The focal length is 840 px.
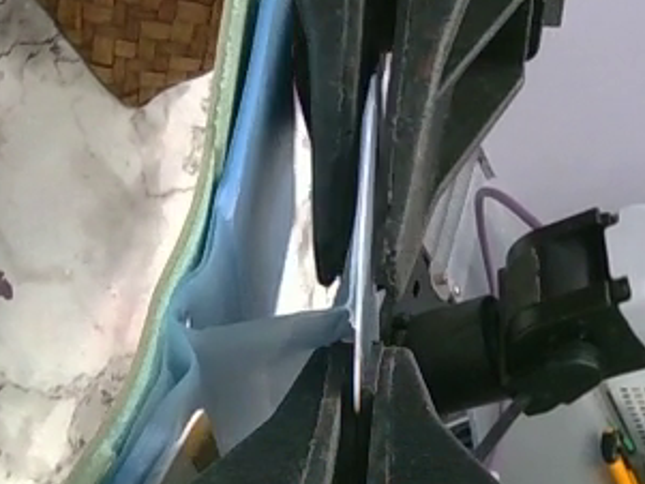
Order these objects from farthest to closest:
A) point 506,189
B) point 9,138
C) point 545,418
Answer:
point 506,189, point 545,418, point 9,138

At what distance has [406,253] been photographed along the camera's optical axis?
0.503 feet

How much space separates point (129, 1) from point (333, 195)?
0.674 feet

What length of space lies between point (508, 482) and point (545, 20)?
18.20 inches

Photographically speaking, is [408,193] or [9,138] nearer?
[408,193]

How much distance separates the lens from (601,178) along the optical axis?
0.737 meters

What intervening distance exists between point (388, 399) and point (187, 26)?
0.813ft

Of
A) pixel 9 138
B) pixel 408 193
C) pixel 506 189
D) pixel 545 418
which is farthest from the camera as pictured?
pixel 506 189

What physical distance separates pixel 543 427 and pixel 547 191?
21.4 centimetres

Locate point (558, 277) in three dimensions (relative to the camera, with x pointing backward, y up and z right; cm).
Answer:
(-42.7, -1.8, 12.3)

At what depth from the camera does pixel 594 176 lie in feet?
2.419

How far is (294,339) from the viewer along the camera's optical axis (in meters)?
0.144

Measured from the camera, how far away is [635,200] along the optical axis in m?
0.739

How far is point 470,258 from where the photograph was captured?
66.3 cm

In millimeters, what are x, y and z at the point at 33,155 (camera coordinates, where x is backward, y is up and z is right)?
(-311, 31, -103)

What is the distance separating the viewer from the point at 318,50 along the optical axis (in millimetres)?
152

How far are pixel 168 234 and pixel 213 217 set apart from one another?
8.95 inches

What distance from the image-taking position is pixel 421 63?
0.487 ft

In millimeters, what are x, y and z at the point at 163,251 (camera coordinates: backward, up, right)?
(-357, -4, -65)

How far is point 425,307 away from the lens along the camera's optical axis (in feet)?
1.791

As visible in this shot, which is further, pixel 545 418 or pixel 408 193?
pixel 545 418

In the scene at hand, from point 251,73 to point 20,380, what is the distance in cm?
17.5
